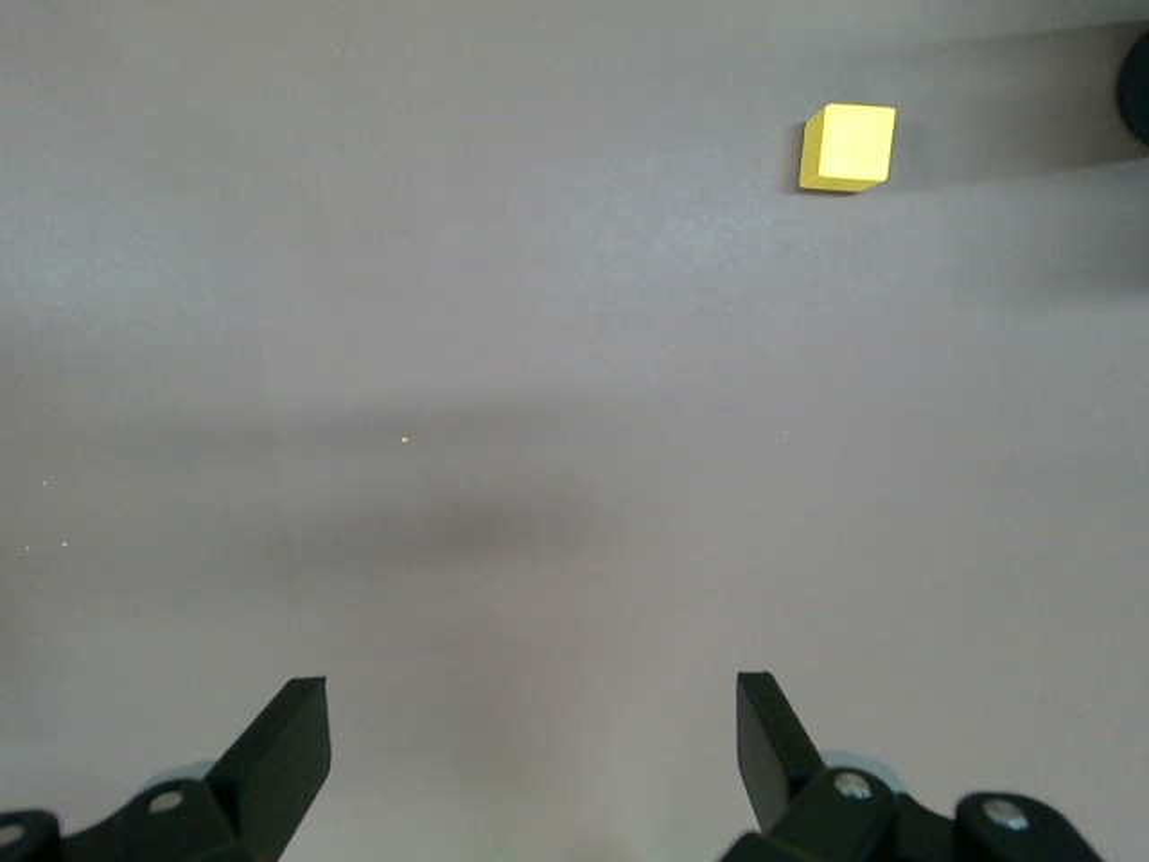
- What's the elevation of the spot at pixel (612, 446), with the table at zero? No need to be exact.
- around 0 mm
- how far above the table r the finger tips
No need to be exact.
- around 407 mm
